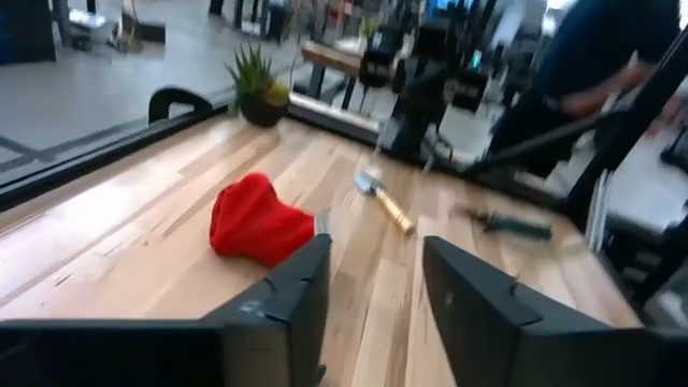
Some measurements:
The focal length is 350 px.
please estimate depth for the spot at (x=161, y=307)
about 29.9 cm
How far would I have to move to get from the spot at (x=481, y=300) to the spot at (x=184, y=67) in a straight line?
about 408.2 cm
Can you tell if the spot at (x=184, y=67) is more than 660 cm away from the camera?
no
Tell me how far into the scene the spot at (x=481, y=300) sits, measured from the camera.
about 6.9 cm
What is the distance between the camera and the spot at (x=197, y=111)?
about 62.1 cm
Work out how far the spot at (x=162, y=63) is from the spot at (x=161, y=307).
about 384.2 cm
